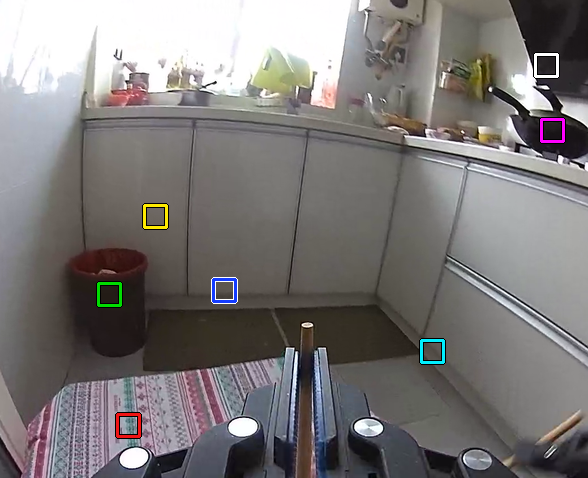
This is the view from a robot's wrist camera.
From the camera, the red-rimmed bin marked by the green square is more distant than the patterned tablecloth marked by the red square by 0.46 m.
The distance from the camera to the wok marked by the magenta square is 0.82 m.
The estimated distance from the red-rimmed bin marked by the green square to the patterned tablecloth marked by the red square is 0.55 m.
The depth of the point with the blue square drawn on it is 1.32 m.
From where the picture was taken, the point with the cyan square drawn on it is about 1.14 m away.
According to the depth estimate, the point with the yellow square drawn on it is 1.16 m from the camera.
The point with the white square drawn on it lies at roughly 1.01 m from the camera.
